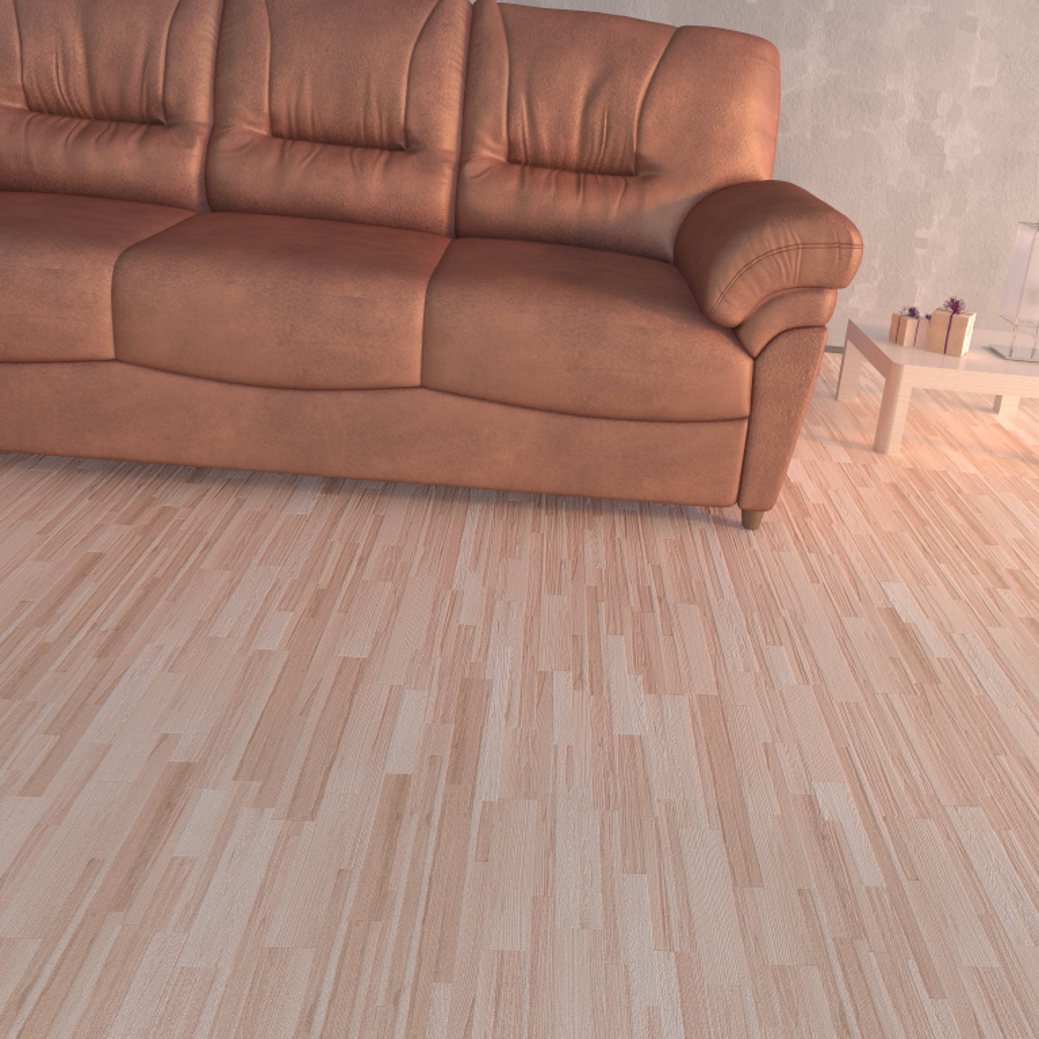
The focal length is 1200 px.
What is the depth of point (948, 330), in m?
3.116
